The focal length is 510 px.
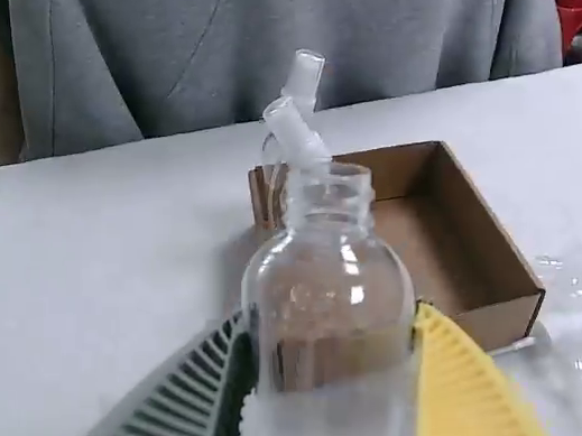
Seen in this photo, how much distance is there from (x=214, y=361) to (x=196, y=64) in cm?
39.3

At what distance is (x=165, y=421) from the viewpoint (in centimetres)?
8.6

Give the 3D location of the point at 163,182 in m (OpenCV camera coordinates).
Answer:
(-0.110, -0.031, 0.441)

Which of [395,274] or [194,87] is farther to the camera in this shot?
[194,87]

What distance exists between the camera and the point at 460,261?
0.349 metres

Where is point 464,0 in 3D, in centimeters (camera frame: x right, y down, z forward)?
(16.5, -20.7, 47.5)

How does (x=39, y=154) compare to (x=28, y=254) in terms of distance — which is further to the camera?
(x=39, y=154)

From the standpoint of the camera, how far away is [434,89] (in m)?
0.528

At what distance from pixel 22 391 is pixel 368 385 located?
0.902 feet

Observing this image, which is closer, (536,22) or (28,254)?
(28,254)

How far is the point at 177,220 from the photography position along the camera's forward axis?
1.331 ft

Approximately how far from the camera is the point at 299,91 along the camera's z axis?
29.1 centimetres

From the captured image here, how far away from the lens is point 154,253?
0.382 m

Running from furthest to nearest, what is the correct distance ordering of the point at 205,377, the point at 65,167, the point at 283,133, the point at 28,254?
the point at 65,167 → the point at 28,254 → the point at 283,133 → the point at 205,377

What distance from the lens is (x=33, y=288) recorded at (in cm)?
36.8

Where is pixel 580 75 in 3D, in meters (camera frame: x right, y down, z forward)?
(0.300, -0.148, 0.513)

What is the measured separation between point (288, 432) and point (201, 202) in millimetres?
316

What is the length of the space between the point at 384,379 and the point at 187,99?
15.93 inches

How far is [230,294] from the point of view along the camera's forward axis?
1.150 ft

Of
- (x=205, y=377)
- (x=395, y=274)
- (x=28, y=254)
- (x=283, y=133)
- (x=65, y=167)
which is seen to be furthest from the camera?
(x=65, y=167)

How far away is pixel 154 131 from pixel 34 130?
0.354 ft

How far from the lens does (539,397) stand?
28.3 cm
